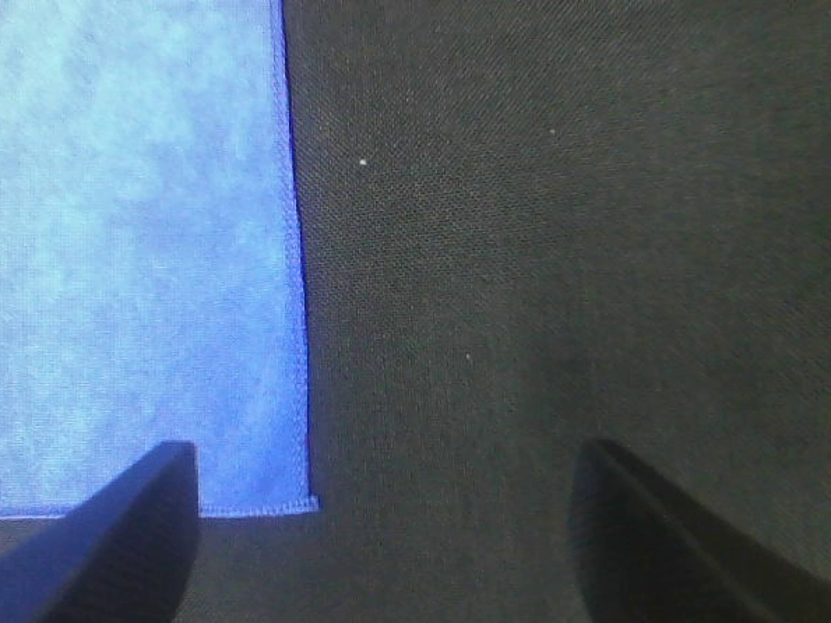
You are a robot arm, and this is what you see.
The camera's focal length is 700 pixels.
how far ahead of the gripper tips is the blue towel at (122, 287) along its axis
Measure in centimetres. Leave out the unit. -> 20.3
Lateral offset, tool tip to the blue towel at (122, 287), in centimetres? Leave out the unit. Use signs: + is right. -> -11.5
